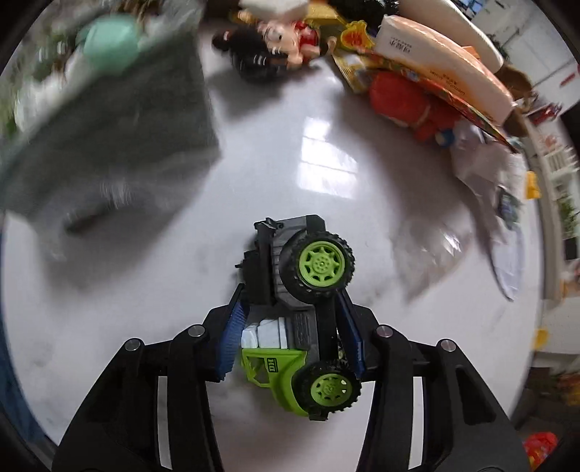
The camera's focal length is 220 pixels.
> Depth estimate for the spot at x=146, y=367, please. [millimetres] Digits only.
59
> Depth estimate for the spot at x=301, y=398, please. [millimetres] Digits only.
78
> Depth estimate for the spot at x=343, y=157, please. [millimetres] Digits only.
150
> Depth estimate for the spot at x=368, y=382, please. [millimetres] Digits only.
127
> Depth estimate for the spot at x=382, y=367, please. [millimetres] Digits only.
62
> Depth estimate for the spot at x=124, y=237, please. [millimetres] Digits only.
118
